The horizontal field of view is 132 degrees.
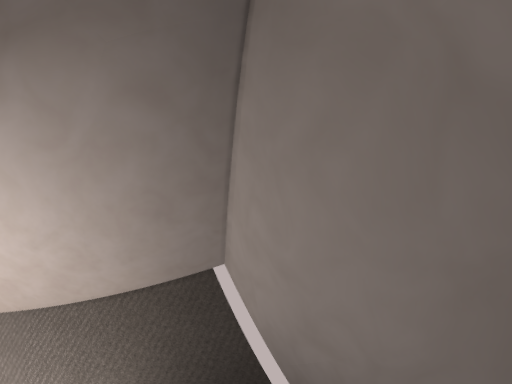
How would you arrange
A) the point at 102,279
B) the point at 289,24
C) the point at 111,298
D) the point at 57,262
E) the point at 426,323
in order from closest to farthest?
the point at 426,323, the point at 289,24, the point at 57,262, the point at 102,279, the point at 111,298

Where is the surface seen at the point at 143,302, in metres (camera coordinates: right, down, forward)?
(-1.159, 1.138, 1.888)

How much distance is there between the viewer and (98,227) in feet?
4.178

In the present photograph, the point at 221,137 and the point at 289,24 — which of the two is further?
the point at 221,137

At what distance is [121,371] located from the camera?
1299 millimetres

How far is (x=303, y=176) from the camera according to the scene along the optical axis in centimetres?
82.7

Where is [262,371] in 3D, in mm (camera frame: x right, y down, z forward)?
(60, 1650, 1574)

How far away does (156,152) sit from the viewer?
1.169 meters

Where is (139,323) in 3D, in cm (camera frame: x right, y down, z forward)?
(-115.0, 129.8, 171.3)

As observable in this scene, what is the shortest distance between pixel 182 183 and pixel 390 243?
1.245 metres

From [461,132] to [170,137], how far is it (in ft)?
4.095

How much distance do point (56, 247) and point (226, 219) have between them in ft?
4.781

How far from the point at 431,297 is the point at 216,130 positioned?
1278 millimetres

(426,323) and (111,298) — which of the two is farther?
(111,298)

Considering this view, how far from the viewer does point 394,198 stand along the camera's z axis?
1.621ft

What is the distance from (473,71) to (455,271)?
1.431 feet

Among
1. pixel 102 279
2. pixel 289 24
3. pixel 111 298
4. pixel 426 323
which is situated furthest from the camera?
pixel 111 298

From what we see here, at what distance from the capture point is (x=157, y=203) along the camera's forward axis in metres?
1.411

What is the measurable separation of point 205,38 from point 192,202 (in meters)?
1.089

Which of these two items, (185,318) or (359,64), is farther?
(185,318)

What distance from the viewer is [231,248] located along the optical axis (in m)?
1.971

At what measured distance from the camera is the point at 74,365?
1.152 meters

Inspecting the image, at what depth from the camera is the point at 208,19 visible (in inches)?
31.84
